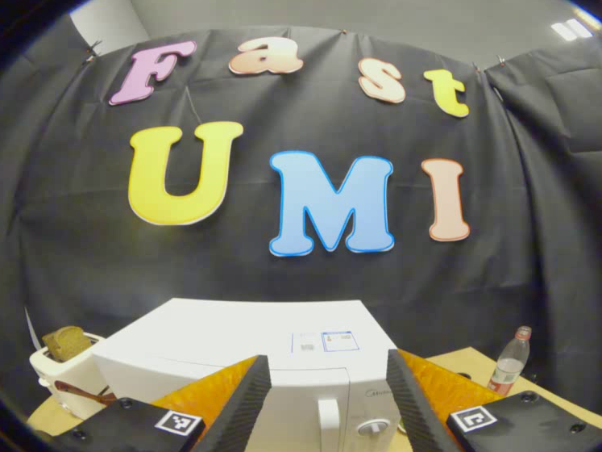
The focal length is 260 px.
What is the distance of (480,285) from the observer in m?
0.679

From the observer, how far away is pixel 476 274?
68.4 cm

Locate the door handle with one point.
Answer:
[330, 429]

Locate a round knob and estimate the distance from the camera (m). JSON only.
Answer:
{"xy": [374, 428], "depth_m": 0.210}

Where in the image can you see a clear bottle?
(509, 365)

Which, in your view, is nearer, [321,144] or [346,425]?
[346,425]

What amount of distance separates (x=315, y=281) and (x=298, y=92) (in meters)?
0.652

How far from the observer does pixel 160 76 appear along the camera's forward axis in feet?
2.195

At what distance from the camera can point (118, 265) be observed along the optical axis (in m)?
0.571

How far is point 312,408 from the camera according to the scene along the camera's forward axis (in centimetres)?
21.8

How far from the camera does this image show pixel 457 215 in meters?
0.718

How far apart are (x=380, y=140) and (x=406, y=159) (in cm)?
10.6

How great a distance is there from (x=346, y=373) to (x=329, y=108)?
0.776 m

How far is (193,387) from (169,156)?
27.80 inches

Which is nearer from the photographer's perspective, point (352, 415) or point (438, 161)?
point (352, 415)

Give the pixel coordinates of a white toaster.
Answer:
(64,377)

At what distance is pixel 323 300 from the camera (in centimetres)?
65.7

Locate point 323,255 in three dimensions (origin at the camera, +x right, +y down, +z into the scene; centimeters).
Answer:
(5.9, 8.8, 67.2)

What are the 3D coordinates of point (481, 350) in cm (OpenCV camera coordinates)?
(62.6, 49.3, 63.9)

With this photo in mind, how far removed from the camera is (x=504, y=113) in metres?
0.787

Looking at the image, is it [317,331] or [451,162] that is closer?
[317,331]

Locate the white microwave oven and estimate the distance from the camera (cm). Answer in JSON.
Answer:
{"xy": [293, 408], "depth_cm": 21.9}
